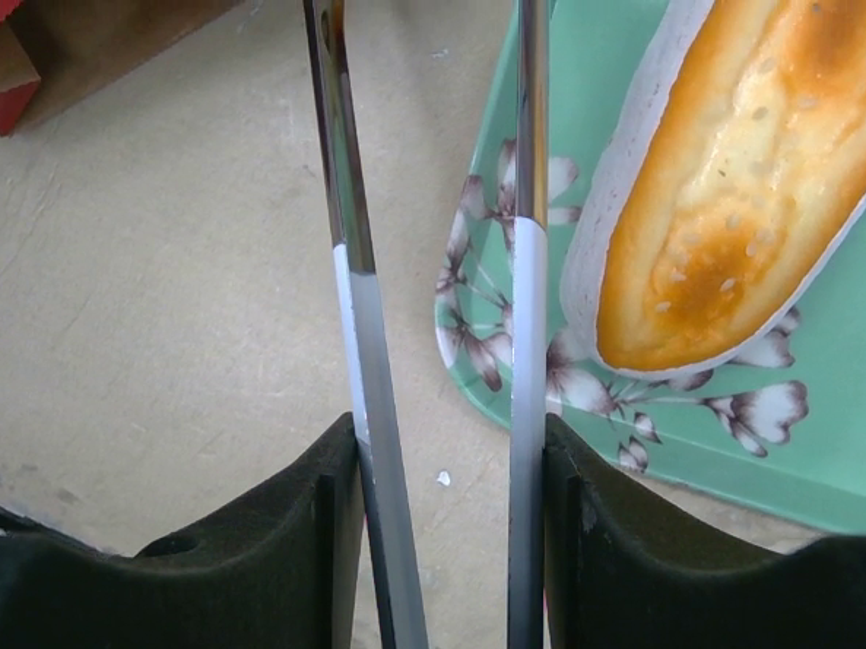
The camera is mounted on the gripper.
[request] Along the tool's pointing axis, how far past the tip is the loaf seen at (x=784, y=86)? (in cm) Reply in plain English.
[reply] The loaf seen at (x=784, y=86) lies ahead of the gripper tips, along the gripper axis, by 7.1 cm.
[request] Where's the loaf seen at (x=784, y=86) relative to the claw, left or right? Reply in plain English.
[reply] To bring the tool in line with the loaf seen at (x=784, y=86), nudge it right.
